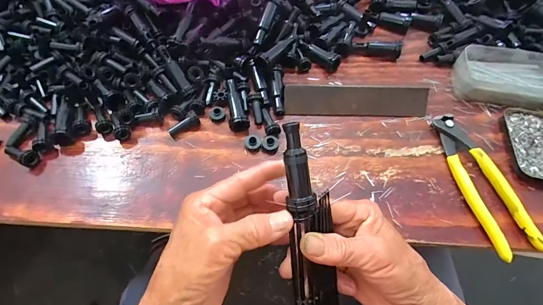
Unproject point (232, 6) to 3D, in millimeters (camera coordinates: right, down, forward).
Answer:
(-54, -199, 426)

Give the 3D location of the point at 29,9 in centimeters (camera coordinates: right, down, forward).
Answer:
(-31.6, -18.7, 40.8)

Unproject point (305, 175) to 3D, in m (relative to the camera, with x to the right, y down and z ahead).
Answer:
(0.027, 0.018, 0.242)

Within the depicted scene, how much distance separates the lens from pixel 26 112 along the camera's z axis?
35.9cm

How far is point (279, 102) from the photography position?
38.4 centimetres

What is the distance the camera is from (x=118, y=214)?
32.0 centimetres

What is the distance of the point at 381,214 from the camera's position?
0.27m

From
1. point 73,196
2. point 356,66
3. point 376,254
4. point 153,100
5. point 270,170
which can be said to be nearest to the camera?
point 376,254

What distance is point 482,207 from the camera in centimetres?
31.9

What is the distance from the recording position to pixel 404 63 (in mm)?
439

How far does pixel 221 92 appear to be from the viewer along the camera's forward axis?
1.270 feet

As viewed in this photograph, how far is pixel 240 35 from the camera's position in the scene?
433mm

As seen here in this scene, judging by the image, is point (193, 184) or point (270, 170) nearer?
point (270, 170)

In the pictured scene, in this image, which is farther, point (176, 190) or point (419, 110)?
point (419, 110)

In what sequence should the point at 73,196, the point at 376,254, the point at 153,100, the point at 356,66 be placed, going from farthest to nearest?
the point at 356,66
the point at 153,100
the point at 73,196
the point at 376,254

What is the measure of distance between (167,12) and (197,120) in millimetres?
154

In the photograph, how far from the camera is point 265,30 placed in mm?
393

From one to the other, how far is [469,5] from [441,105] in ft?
0.59

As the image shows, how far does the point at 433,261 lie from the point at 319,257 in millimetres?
317

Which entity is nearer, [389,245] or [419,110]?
[389,245]

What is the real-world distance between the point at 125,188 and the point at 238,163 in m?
0.12

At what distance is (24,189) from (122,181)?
100 mm

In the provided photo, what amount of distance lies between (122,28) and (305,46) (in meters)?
0.24
